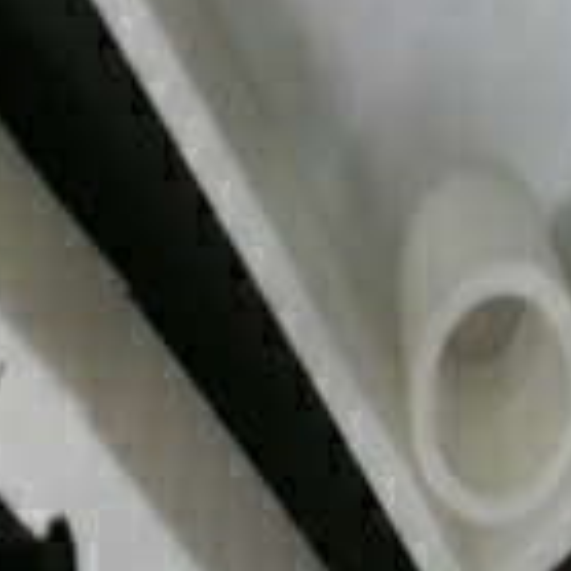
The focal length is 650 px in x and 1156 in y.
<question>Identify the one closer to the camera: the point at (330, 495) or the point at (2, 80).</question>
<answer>point at (2, 80)</answer>
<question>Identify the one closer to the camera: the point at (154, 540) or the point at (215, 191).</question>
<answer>point at (215, 191)</answer>
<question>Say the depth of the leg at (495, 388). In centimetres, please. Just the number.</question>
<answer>14.7</answer>
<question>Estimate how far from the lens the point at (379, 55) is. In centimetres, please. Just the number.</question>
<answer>12.9</answer>
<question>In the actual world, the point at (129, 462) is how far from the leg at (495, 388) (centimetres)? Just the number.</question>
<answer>8.1</answer>
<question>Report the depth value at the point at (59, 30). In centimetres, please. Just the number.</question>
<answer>13.6</answer>
